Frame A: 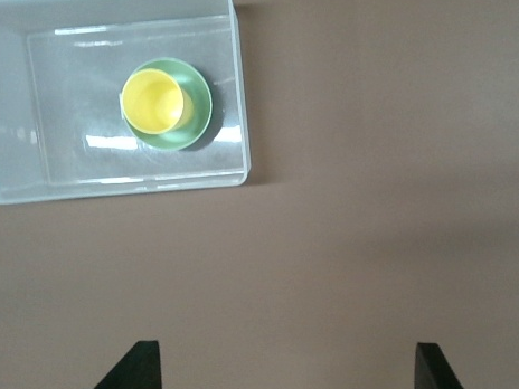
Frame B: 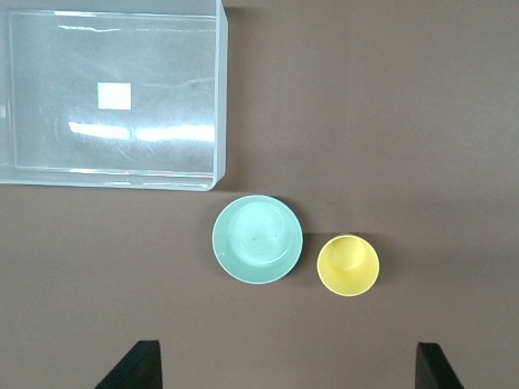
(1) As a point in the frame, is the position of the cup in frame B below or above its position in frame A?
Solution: below
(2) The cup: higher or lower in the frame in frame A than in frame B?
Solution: higher
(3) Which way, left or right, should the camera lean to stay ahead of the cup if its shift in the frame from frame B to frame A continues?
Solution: left
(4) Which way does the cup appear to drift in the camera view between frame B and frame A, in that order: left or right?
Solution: left
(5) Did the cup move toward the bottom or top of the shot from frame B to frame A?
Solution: top
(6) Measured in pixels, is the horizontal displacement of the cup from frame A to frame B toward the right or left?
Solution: right
